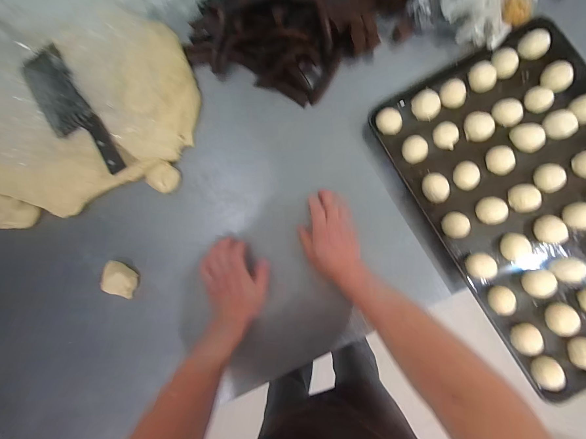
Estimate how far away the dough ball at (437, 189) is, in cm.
47.9
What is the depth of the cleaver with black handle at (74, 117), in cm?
46.7
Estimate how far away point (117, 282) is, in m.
0.460
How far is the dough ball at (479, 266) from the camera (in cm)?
46.7
